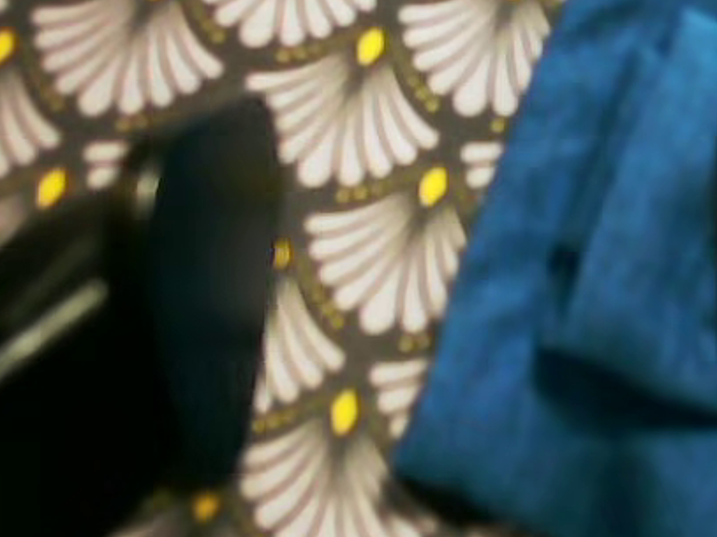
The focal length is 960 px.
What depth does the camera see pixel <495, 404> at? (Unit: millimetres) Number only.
152
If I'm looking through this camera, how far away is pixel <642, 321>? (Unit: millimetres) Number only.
147
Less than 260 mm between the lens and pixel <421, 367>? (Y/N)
Y.
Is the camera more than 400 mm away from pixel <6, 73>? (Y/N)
N.
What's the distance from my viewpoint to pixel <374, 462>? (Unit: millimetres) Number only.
157
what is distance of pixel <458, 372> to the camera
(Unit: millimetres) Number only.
154
